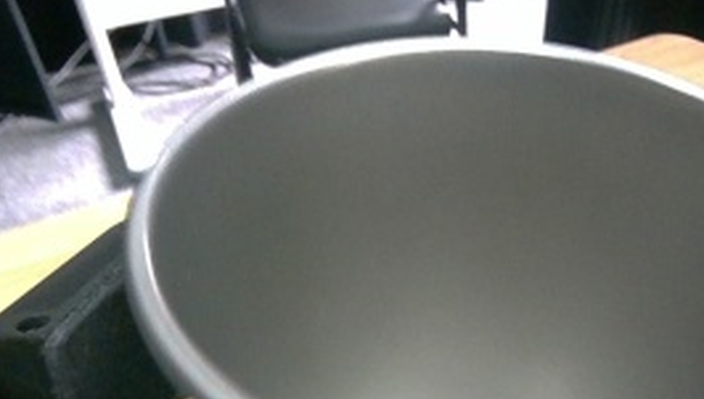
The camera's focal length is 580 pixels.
Is the point at (207, 157) in excess of 4 cm from the lens?
Answer:
yes
In this picture, how far from the camera is the cup located at (517, 284)? Give it in centimeters.
Answer:
I'd say 10.9 cm.
I'd like the distance from the camera to the point at (427, 25). Give it in centimeters.
Answer:
The point at (427, 25) sits about 103.0 cm away.
Depth of the point at (144, 120) from the viewer? Give it in centimeters.
Answer:
Maybe 170.1 cm.
Please tell me the depth of the point at (520, 46) as seen from the camera. Give it in centimeters.
Answer:
Roughly 10.2 cm from the viewpoint.
